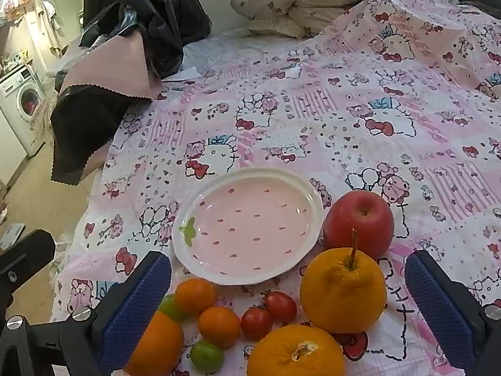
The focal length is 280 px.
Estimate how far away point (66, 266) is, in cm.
34.0
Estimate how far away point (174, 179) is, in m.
0.469
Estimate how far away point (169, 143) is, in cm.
56.2
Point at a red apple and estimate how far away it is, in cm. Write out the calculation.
Position in the image: (358, 222)
Edge pixels: (327, 214), (394, 230)
Apparent span = √((394 − 327)² + (230 − 214)²) = 69 px
Actual span ≈ 7.7 cm
Distance = focal length × actual span / apparent span = 280 × 7.7 / 69 = 31.2 cm
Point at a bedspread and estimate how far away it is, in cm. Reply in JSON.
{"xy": [461, 124], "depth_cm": 44.9}
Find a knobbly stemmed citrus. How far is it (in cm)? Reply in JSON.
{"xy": [342, 292], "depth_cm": 21.0}
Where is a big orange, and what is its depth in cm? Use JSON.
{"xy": [155, 350], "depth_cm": 20.5}
